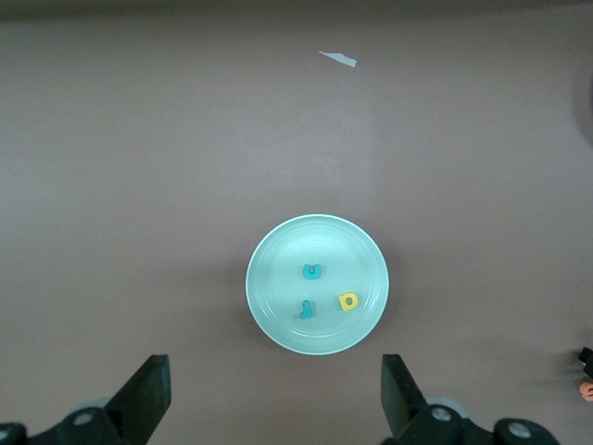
To face the mint-green plate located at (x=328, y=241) head-on, the arm should shift in its camera frame up.
Looking down the gripper's axis, the fingertips are behind the mint-green plate by 0.35 m.
Relative to the jaws, the side-to-side position of the mint-green plate is 0.05 m right.
